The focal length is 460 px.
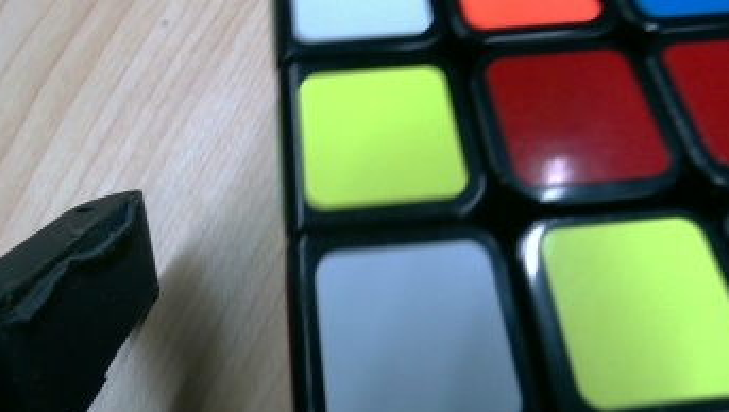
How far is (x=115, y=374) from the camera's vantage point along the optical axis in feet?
0.280

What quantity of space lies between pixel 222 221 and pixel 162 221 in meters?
0.013

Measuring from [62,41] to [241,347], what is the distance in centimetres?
9.5

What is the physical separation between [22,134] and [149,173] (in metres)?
0.034

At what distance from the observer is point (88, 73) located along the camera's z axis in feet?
0.377

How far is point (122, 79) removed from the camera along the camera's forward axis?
0.114 m

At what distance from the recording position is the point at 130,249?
69mm

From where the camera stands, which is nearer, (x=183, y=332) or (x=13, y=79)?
(x=183, y=332)

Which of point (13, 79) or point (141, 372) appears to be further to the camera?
point (13, 79)

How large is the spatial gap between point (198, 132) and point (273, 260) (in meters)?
0.037

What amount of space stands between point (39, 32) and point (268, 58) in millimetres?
62

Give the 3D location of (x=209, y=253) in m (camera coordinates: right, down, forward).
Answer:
(-0.033, 0.010, 0.096)

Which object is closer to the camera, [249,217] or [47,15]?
[249,217]

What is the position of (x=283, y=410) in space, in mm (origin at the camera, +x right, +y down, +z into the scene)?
(-15, 38, 84)

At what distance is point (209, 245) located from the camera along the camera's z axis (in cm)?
9.7

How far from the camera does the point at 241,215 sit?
0.329ft

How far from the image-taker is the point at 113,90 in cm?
11.3

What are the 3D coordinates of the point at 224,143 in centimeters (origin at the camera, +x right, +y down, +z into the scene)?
(-3.3, -1.5, 10.8)

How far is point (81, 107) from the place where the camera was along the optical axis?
0.362ft

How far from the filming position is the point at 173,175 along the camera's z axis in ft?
0.340

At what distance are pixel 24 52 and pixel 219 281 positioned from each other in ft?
0.276
